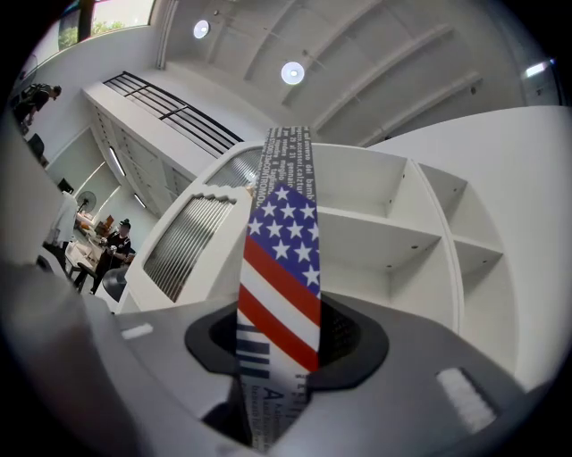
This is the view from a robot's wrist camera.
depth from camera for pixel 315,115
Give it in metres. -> 3.018 m
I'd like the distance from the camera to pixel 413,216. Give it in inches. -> 12.0 in
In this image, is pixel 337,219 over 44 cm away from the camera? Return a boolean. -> false
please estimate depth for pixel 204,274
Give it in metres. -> 0.197 m
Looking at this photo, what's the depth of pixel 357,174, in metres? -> 0.467 m
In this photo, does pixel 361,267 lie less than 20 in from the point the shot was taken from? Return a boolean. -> true
